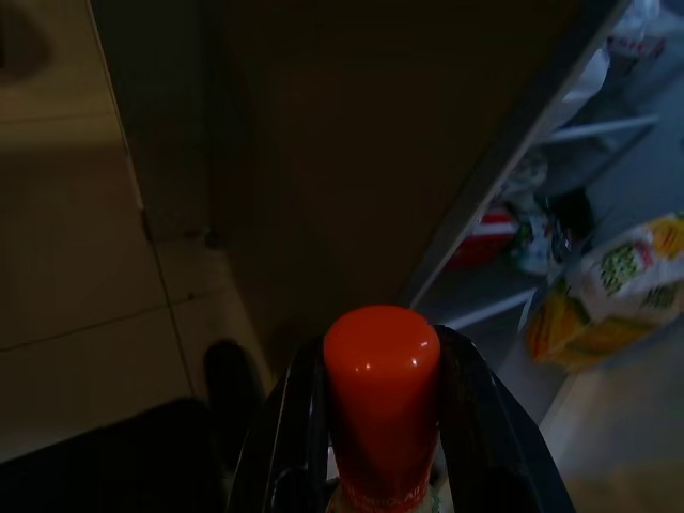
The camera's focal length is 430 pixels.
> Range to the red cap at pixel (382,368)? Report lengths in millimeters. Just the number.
81
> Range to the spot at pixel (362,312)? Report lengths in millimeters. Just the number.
96
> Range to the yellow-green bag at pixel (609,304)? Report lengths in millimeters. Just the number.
416
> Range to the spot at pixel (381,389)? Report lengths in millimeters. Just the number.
81
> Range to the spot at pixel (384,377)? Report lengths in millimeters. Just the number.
81
